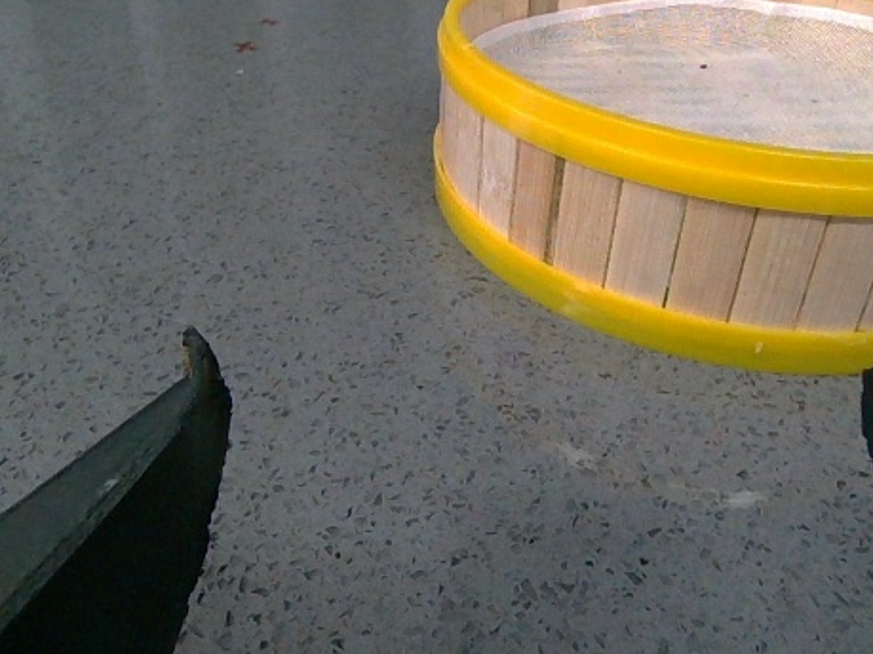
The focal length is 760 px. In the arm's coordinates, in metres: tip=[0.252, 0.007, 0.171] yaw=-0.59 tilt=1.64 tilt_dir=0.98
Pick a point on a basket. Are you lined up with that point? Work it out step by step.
Basket: pixel (759, 128)
Where the gripper would land, going straight down: below the image
Gap right in the image ≈ 0.103 m
Gap up in the image ≈ 0.195 m
Image right, in the arm's axes = (cos(yaw), sin(yaw)) = (cos(-0.59), sin(-0.59)) = (0.831, -0.556)
Image up, in the arm's axes = (-sin(yaw), cos(yaw)) = (0.556, 0.831)
Move = gap right * image right + gap up * image up = 0.103 * (0.831, -0.556) + 0.195 * (0.556, 0.831) = (0.194, 0.105) m
Target = tip + move = (0.252, 0.007) + (0.194, 0.105) = (0.446, 0.112) m
Distance to move = sqrt(0.194^2 + 0.105^2) = 0.221 m
Lined up (within 0.02 m)? 0.221 >= 0.02, so no
